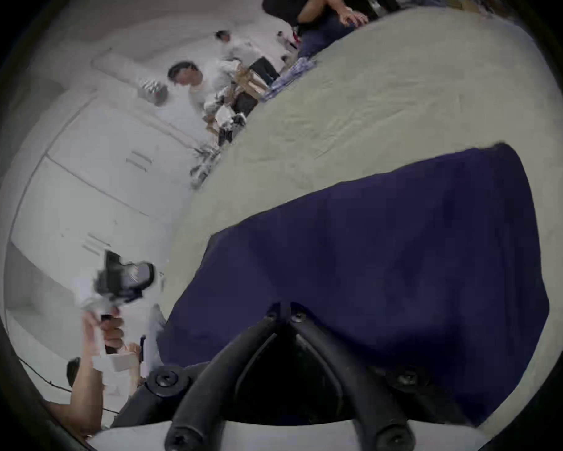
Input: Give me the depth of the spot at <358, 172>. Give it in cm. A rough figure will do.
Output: 13 centimeters
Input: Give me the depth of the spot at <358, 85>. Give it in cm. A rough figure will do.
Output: 19 centimeters
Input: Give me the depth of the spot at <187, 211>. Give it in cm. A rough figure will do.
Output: 101 centimeters
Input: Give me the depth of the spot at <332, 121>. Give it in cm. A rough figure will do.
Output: 19 centimeters
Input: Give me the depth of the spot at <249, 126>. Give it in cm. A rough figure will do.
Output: 64 centimeters
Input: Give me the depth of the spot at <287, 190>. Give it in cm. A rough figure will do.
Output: 20 centimeters
